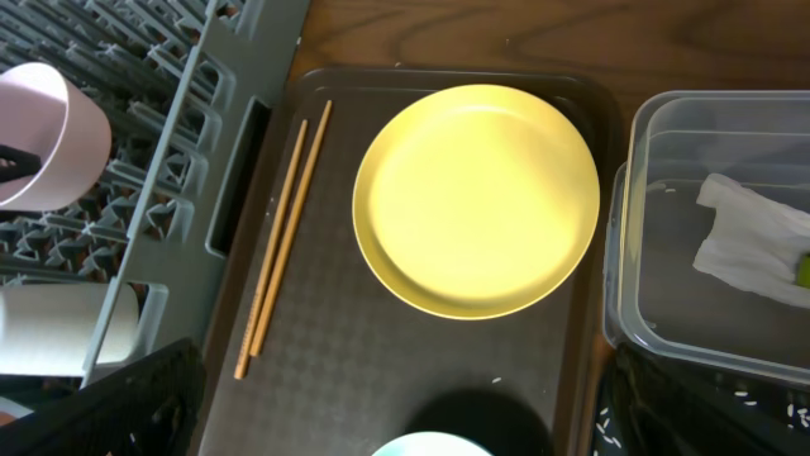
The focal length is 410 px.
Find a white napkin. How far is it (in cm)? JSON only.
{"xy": [754, 247], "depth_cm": 25.0}
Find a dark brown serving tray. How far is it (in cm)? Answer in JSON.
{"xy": [361, 361], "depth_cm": 32.4}
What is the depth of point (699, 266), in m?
0.264
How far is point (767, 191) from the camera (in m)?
0.268
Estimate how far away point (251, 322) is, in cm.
35.6
